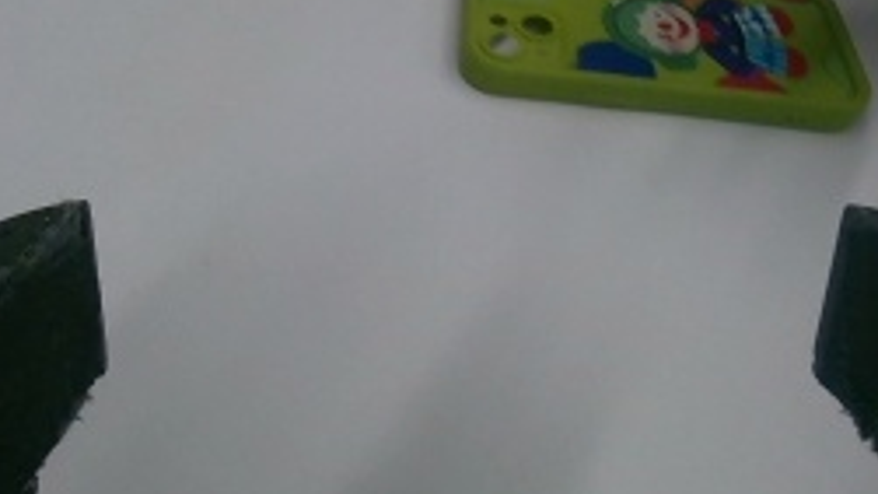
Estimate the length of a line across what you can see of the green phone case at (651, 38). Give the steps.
Real size ≈ 15.2 cm
Edge pixels: (462, 17), (858, 61)
Size in the image = √((858 - 462)² + (61 - 17)²) = 398 px
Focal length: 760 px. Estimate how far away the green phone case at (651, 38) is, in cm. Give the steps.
Distance = focal length · real size / size in the image = 760 · 15.2 / 398 = 29.0 cm
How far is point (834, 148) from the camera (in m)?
0.275
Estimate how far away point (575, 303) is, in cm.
22.8
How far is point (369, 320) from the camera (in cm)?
22.0
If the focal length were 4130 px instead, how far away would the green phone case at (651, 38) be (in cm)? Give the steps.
Distance = focal length · real size / size in the image = 4130 · 15.2 / 398 = 157.7 cm
